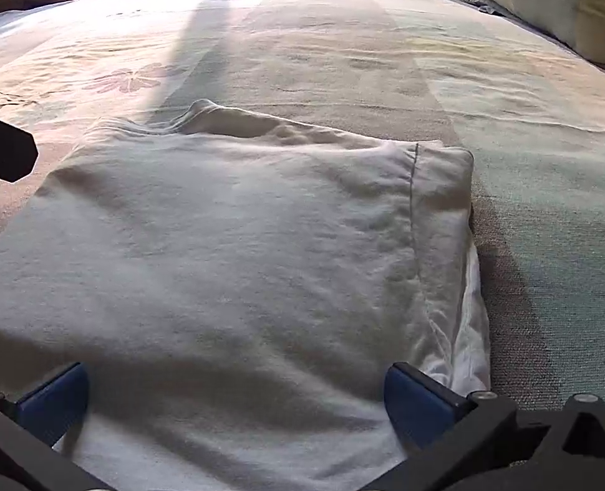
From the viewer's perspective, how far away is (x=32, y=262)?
0.181 metres

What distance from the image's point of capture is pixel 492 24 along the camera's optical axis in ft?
2.334

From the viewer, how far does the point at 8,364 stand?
132 millimetres

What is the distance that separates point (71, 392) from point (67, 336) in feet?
0.131

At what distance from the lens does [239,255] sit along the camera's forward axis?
0.183 meters

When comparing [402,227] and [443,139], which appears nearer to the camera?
[402,227]

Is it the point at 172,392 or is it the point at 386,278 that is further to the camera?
the point at 386,278

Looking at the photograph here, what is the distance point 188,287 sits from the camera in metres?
0.170

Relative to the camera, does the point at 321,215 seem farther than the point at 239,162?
No

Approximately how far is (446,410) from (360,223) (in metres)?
0.115

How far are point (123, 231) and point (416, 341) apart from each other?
0.135m

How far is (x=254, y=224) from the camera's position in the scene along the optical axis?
19.9cm

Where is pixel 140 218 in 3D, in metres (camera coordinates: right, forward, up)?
(-0.075, 0.205, 0.013)

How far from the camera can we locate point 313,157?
24.1cm

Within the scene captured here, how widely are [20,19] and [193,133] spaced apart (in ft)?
3.911

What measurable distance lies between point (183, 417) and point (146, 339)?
1.33 inches

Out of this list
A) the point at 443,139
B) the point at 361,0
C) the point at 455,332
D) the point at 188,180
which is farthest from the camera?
the point at 361,0

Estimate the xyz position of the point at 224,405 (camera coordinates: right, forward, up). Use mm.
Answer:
(-23, 134, -49)

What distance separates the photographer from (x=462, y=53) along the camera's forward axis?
509 mm

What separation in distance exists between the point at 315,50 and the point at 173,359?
432 millimetres

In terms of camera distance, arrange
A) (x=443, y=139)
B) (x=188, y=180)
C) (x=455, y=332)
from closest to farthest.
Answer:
(x=455, y=332)
(x=188, y=180)
(x=443, y=139)

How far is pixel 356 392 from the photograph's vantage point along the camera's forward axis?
0.450 ft

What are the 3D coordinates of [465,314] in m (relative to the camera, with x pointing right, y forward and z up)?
(0.060, 0.159, -0.024)
